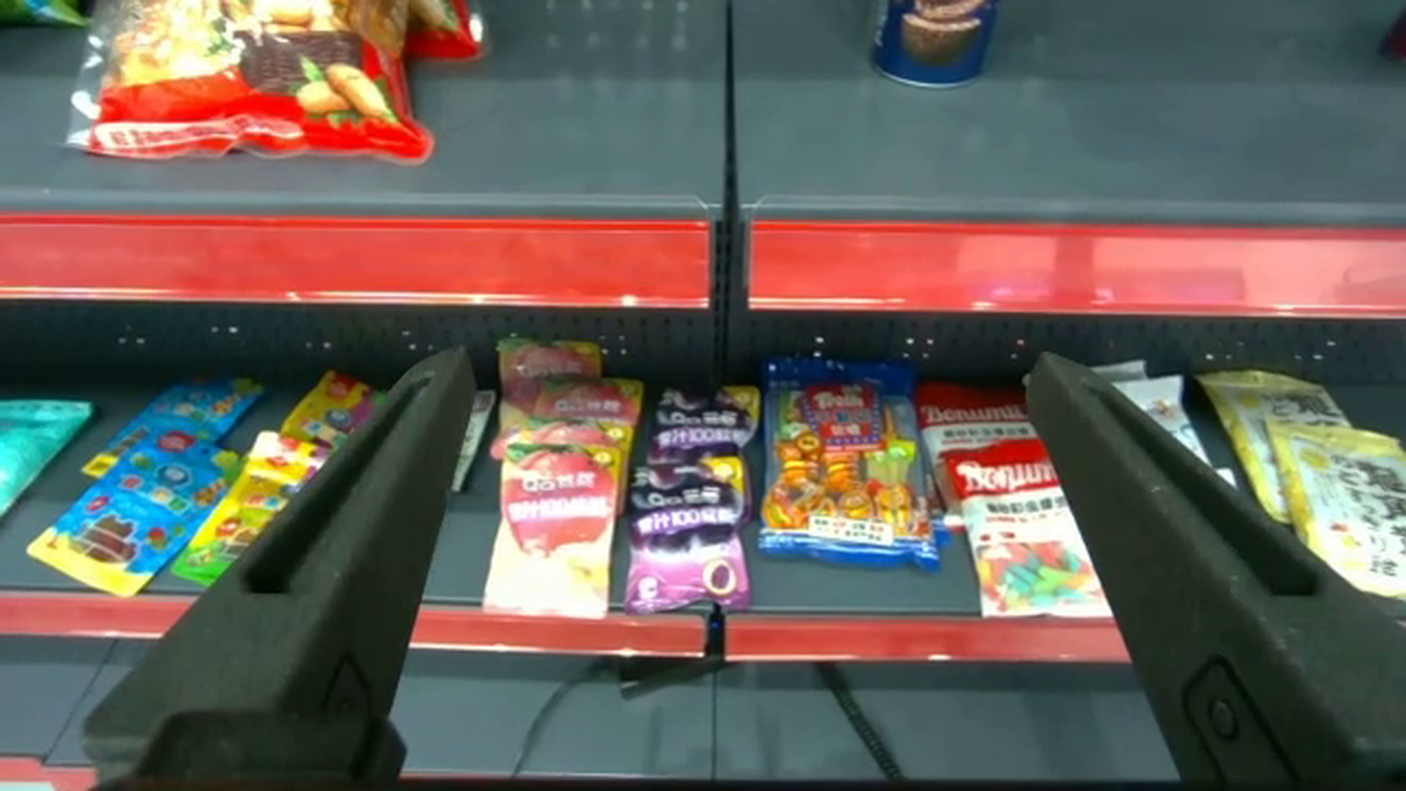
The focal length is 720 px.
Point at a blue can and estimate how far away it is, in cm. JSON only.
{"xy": [939, 51], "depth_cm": 40.5}
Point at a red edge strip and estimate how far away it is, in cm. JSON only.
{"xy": [75, 255], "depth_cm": 35.9}
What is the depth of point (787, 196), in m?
0.330
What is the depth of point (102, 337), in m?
0.842
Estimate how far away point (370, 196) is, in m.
0.341
